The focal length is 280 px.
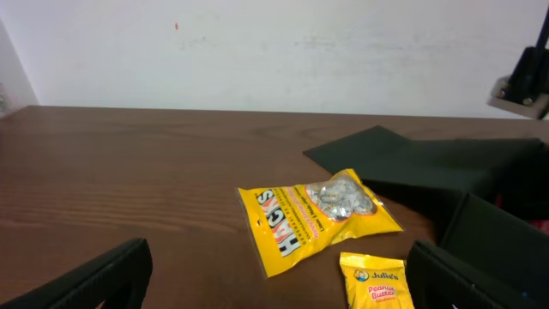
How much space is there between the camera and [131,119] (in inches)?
22.71

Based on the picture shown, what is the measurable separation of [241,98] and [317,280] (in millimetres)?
448

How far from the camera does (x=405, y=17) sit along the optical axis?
53.1 centimetres

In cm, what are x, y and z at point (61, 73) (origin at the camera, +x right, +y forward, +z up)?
(-46.9, 59.9, 17.7)

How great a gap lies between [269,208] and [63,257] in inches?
8.64

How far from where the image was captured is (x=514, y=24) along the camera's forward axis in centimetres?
53.4

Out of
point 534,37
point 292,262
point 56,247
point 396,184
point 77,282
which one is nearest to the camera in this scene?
point 77,282

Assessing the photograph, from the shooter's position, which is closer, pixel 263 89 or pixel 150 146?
pixel 150 146

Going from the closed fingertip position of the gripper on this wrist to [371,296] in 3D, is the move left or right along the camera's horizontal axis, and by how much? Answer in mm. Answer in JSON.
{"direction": "right", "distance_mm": 80}

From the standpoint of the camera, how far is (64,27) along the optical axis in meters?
0.550

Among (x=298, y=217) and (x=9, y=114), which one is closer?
(x=298, y=217)

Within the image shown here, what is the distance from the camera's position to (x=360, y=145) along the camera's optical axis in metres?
0.504

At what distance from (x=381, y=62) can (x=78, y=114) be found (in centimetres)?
65.1

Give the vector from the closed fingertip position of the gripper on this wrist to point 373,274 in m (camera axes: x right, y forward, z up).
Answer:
(0.089, 0.159, -0.076)

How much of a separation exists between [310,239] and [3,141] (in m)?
0.563

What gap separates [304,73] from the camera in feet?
1.943

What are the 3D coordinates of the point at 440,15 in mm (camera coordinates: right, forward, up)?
(313, 528, 267)

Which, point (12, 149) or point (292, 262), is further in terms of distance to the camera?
point (12, 149)

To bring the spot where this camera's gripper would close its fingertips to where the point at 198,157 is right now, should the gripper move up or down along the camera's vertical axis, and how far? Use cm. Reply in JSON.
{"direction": "up", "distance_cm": 2.9}

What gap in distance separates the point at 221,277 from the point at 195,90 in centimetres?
45.1

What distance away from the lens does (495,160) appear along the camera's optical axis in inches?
13.06

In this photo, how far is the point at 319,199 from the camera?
321 millimetres

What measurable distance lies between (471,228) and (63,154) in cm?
57.6

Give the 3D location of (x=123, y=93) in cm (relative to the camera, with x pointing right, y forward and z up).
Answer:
(-34.6, 62.2, 13.7)

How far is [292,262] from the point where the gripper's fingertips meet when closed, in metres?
0.190

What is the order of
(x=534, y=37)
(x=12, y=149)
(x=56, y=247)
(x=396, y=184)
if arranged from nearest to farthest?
(x=56, y=247) < (x=396, y=184) < (x=12, y=149) < (x=534, y=37)

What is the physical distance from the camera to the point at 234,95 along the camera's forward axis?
0.620 meters
